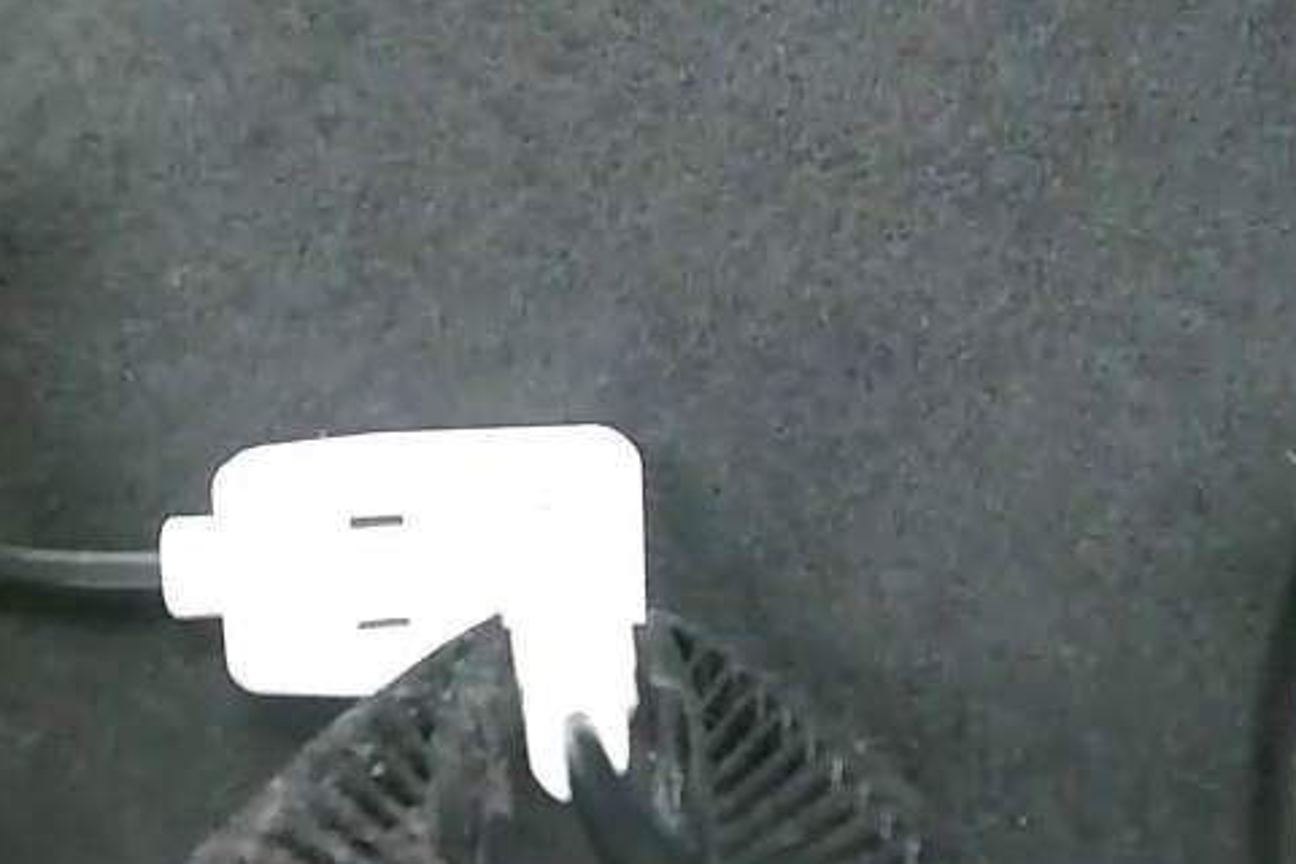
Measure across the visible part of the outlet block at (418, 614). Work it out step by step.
Actual span ~ 4.8 cm
Endpoints: (224, 621), (647, 607)
Apparent span = sqrt((647 - 224)**2 + (621 - 607)**2) = 423 px
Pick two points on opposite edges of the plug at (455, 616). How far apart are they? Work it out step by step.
Actual span ~ 4.8 cm
Endpoints: (223, 624), (647, 610)
Apparent span = sqrt((647 - 223)**2 + (624 - 610)**2) = 424 px
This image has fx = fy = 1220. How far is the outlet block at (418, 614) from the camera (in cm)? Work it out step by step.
Distance = focal length * actual span / apparent span = 1220 * 4.8 / 423 = 13.8 cm
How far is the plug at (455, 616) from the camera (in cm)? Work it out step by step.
Distance = focal length * actual span / apparent span = 1220 * 4.8 / 424 = 13.8 cm
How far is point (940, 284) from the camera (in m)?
0.162
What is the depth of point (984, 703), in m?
0.167
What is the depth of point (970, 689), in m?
0.166
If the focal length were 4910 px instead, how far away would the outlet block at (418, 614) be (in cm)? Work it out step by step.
Distance = focal length * actual span / apparent span = 4910 * 4.8 / 423 = 55.7 cm
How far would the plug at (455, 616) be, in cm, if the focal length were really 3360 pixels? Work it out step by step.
Distance = focal length * actual span / apparent span = 3360 * 4.8 / 424 = 38.0 cm
